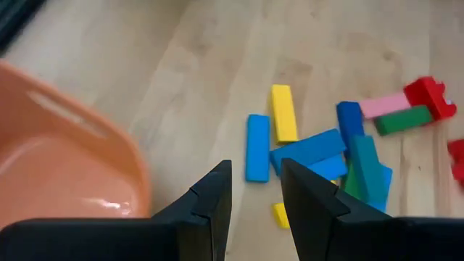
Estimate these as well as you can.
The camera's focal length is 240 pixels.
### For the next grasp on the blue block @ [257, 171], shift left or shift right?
Right.

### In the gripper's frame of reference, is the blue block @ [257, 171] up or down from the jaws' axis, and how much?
Down by 0.068m.

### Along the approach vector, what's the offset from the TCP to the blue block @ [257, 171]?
0.124m.

